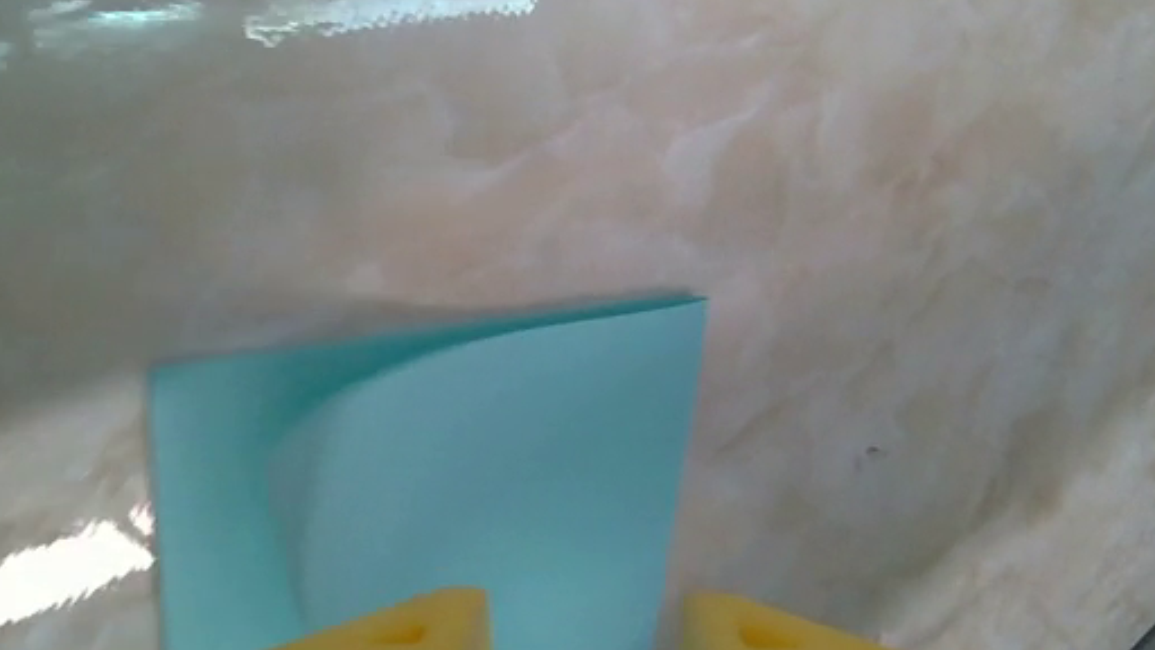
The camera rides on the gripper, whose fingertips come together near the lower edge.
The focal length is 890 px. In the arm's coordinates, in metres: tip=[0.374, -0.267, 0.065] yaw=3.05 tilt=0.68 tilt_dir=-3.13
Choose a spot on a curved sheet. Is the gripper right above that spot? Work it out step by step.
Curved sheet: at (483, 481)
Where the gripper would land: (371, 439)
Error right in the picture: about 0.018 m
Error up in the picture: about -0.014 m
Picture right, in the arm's axes = (cos(yaw), sin(yaw)) = (cos(3.05), sin(3.05)) = (-0.996, 0.091)
Picture up, in the arm's axes = (-sin(yaw), cos(yaw)) = (-0.091, -0.996)
Move = error right * picture right + error up * picture up = 0.018 * (-0.996, 0.091) + (-0.014) * (-0.091, -0.996) = (-0.017, 0.016) m
New position = tip + move = (0.374, -0.267) + (-0.017, 0.016) = (0.357, -0.251) m
Length of the move = sqrt((-0.017)^2 + 0.016^2) = 0.023 m
Lined up (within 0.02 m)? 0.023 >= 0.02, so no
